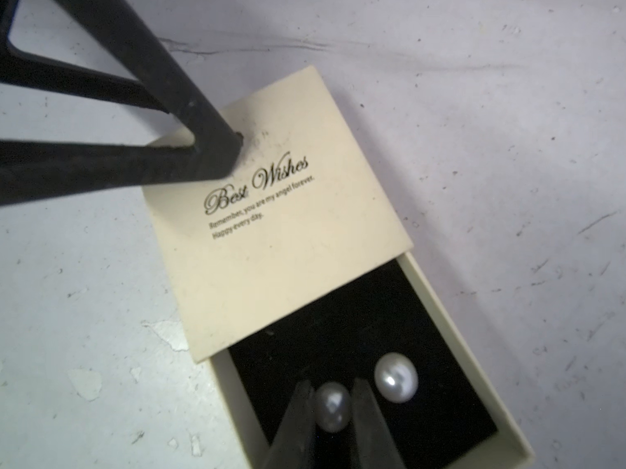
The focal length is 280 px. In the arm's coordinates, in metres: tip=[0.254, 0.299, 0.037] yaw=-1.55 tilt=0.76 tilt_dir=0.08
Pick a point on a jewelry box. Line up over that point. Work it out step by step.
Jewelry box: pixel (278, 237)
Going straight down, the gripper lands at: (332, 388)
Offset right in the picture ≈ -0.018 m
Offset up in the picture ≈ 0.049 m
Picture right, in the arm's axes = (cos(yaw), sin(yaw)) = (cos(-1.55), sin(-1.55)) = (0.021, -1.000)
Picture up, in the arm's axes = (-sin(yaw), cos(yaw)) = (1.000, 0.021)
Move = offset right * picture right + offset up * picture up = -0.018 * (0.021, -1.000) + 0.049 * (1.000, 0.021) = (0.049, 0.019) m
Target = tip + move = (0.254, 0.299) + (0.049, 0.019) = (0.303, 0.318) m
Length of the move = sqrt(0.049^2 + 0.019^2) = 0.053 m
Lined up to begin with (within 0.02 m)? 0.053 >= 0.02, so no
